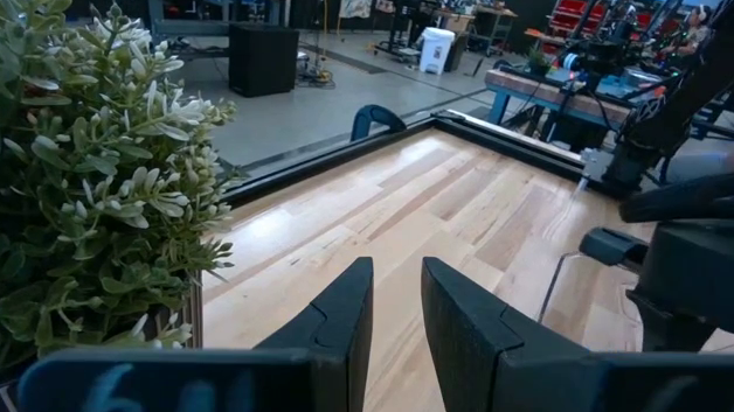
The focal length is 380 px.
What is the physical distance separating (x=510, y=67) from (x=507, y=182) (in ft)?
4.650

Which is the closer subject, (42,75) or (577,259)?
(42,75)

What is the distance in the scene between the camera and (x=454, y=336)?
0.077 m

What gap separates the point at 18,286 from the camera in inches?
4.19

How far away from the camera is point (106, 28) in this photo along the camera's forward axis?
0.141 meters

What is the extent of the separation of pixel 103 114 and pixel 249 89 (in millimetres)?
3476

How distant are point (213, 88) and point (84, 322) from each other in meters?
3.694

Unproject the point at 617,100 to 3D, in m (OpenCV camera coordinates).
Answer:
(1.054, -0.442, 1.582)

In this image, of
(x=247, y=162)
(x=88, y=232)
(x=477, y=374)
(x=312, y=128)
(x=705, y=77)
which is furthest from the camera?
(x=312, y=128)

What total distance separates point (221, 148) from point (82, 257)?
253.4cm

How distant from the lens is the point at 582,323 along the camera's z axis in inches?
14.41

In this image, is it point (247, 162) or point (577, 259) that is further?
point (247, 162)

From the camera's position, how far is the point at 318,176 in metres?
0.524

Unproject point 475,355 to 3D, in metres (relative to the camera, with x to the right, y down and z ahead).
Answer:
(0.019, 0.027, 0.067)

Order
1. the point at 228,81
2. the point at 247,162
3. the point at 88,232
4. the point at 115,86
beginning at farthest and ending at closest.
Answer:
the point at 228,81 > the point at 247,162 > the point at 115,86 > the point at 88,232

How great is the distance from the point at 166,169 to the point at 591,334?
0.386 metres

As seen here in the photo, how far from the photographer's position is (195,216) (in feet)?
0.442

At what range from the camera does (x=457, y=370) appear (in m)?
0.076

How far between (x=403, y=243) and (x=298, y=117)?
2938 millimetres

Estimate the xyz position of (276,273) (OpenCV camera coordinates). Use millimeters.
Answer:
(-84, 63, 350)

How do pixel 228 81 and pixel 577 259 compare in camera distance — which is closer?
pixel 577 259

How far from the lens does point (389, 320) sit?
1.070 feet

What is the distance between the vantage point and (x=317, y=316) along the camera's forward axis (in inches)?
2.72
